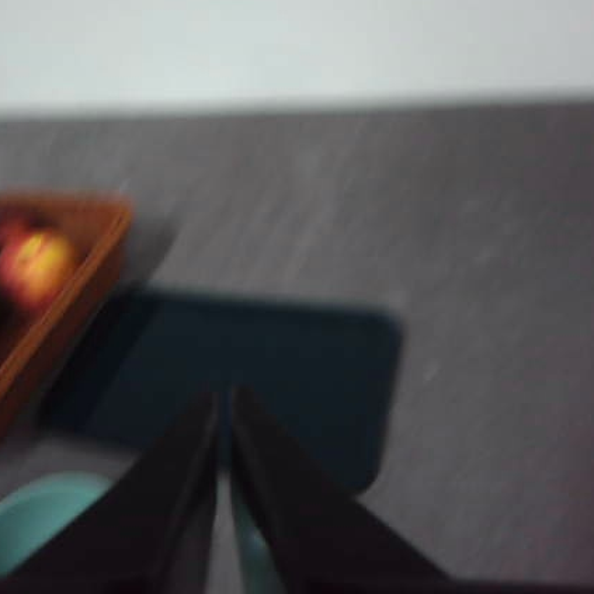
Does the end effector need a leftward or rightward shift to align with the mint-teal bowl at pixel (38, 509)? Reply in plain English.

Left, judging by the image.

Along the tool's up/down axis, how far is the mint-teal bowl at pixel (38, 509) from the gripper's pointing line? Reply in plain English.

Go 22.1 cm down.

